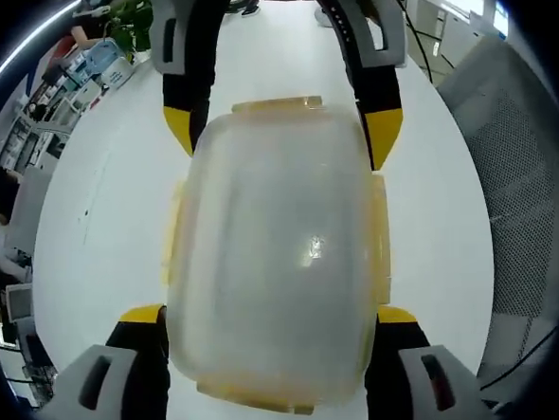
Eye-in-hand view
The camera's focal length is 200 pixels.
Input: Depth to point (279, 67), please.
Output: about 9.8 inches
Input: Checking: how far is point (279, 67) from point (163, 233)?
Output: about 10.9 inches
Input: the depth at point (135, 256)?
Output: about 7.3 inches
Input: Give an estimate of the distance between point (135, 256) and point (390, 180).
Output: about 11.2 inches
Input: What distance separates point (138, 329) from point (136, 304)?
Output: about 6.2 inches
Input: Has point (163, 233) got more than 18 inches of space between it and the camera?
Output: no
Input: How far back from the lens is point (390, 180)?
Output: about 6.5 inches
